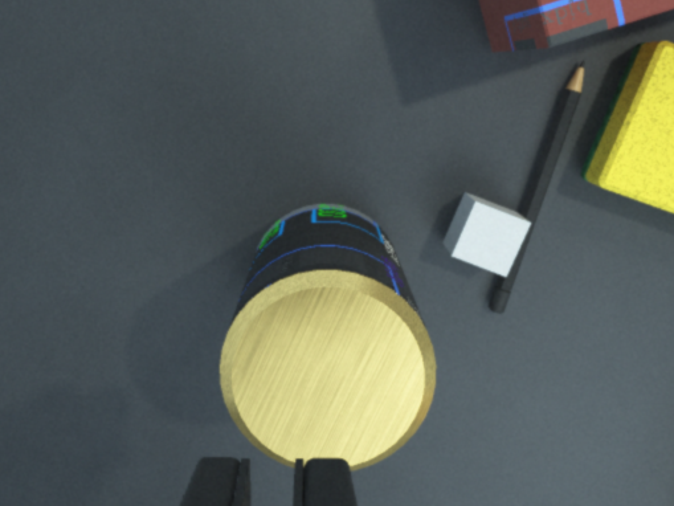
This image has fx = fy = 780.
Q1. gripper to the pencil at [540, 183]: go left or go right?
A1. right

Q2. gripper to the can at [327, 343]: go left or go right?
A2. right

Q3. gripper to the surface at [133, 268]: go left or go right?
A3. left

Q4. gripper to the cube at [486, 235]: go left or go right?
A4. right

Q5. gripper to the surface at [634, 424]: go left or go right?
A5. right

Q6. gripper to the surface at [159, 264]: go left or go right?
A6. left

